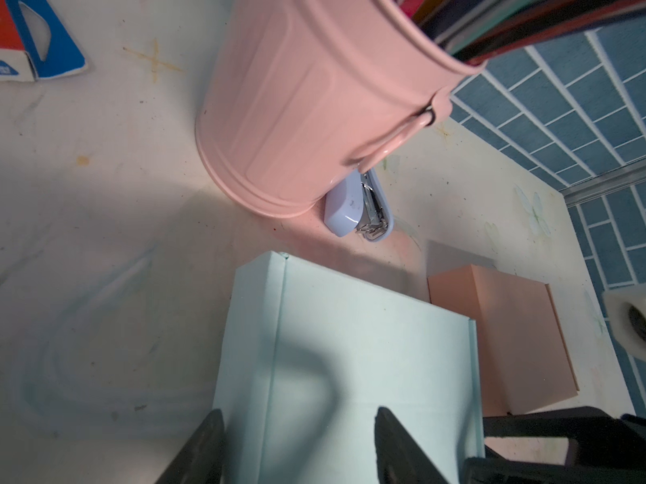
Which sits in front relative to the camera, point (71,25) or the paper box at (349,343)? The paper box at (349,343).
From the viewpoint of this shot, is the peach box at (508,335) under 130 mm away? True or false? False.
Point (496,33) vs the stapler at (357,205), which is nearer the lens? Point (496,33).
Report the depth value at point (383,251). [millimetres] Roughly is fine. 232 mm.
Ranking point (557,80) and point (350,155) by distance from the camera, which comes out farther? Point (557,80).
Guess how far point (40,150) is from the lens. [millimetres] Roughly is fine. 113 mm.
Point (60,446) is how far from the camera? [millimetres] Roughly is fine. 87 mm.
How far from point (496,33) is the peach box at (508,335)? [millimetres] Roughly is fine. 209 mm.
